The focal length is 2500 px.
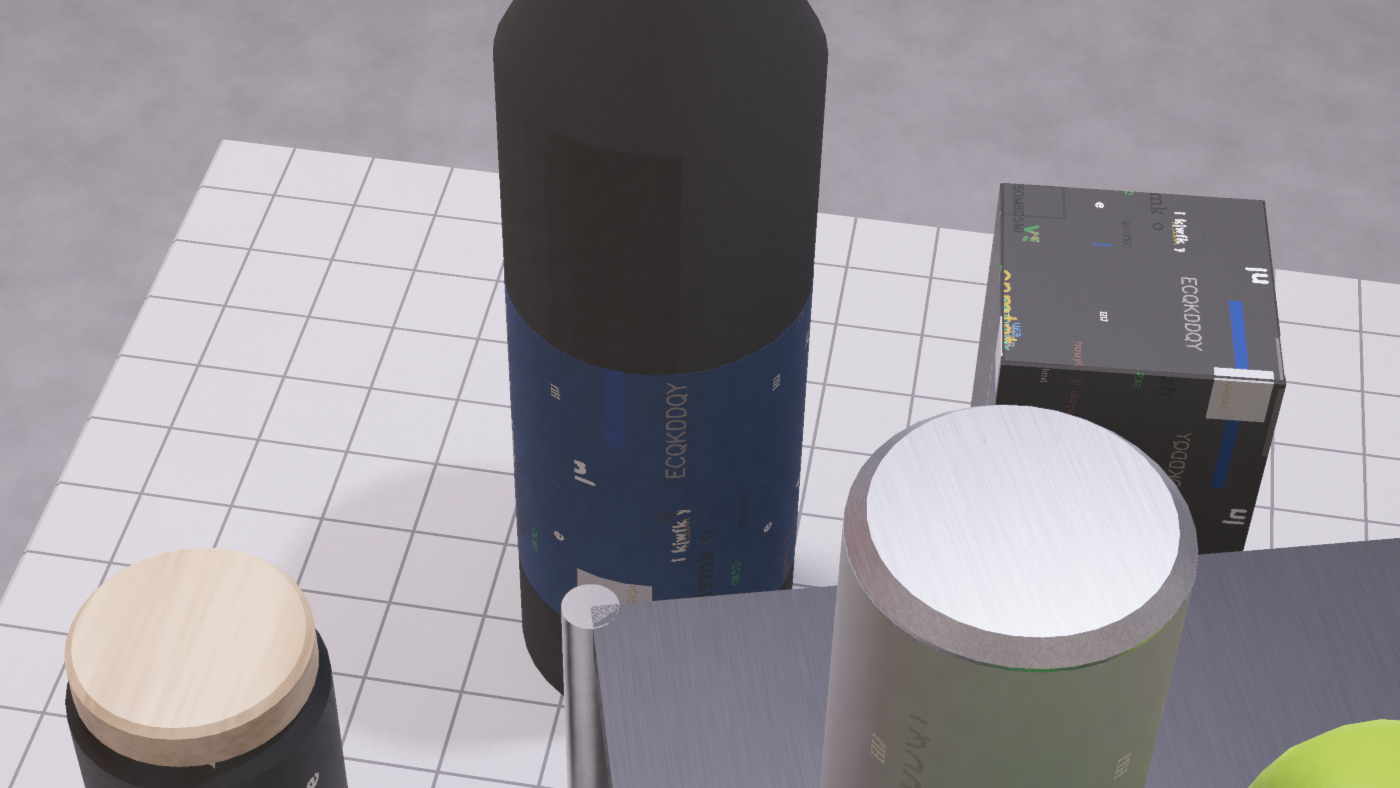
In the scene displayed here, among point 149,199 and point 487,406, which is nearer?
point 487,406

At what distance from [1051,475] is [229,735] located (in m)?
0.240

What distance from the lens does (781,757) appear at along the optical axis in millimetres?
574

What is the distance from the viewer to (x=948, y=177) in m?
1.998

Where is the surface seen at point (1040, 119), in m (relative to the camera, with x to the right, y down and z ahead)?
(0.280, -0.226, 2.052)

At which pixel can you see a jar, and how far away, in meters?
[201, 678], 0.619 meters

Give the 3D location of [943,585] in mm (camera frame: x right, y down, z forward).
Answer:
(44, 35, 451)

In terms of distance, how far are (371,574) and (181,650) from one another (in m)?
0.206

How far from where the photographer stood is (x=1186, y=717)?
58.4 centimetres

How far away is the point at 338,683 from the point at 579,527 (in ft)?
0.384

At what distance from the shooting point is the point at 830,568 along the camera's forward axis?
0.836m

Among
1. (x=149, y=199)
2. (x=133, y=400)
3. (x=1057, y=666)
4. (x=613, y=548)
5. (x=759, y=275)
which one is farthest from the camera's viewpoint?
(x=149, y=199)

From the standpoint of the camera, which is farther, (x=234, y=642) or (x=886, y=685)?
(x=234, y=642)

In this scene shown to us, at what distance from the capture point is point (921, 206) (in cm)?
197.2

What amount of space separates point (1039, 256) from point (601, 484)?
0.149 meters

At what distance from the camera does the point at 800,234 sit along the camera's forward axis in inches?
26.48

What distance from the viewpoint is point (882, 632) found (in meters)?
0.457

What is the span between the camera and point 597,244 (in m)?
0.649
